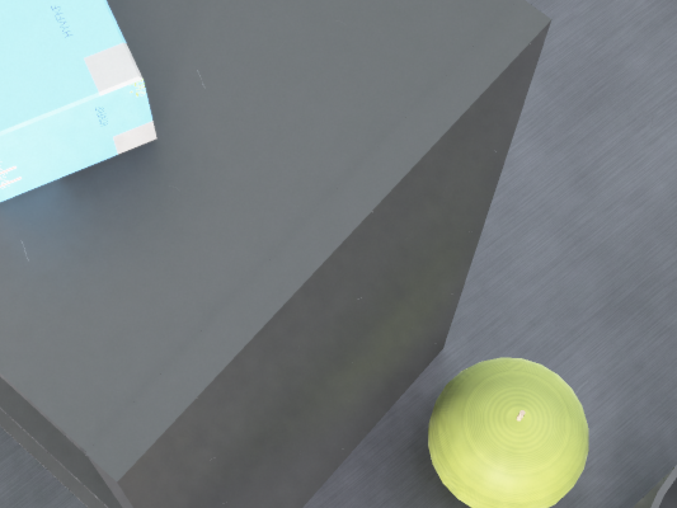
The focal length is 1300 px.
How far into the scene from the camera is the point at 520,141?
0.737 meters

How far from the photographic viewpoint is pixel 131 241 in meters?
0.362

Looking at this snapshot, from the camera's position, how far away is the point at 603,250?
2.343 feet

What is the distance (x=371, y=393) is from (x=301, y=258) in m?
0.239

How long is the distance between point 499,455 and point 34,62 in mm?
335

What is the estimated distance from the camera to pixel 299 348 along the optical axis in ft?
1.337

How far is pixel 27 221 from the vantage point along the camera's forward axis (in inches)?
14.31

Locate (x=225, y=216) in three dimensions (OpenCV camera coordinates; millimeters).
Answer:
(-32, -11, 366)

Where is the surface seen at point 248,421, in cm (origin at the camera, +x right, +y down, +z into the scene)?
(-2.9, 5.4, 41.7)

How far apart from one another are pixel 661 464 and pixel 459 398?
0.413ft

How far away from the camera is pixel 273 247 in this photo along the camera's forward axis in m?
0.363

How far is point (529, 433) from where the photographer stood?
60.3 cm

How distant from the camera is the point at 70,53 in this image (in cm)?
34.3

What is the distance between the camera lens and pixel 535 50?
0.400 meters

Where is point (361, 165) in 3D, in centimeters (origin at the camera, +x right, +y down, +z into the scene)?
(0.6, -2.5, 37.2)
